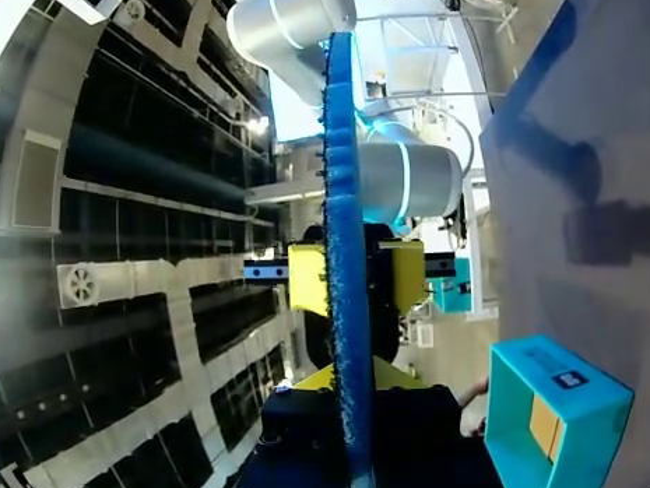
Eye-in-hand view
pixel x=533, y=445 depth estimate:
0.47 m
depth of pixel x=498, y=46:
1.73 m
deeper object, pixel x=365, y=403 vs pixel x=206, y=446:
pixel x=206, y=446
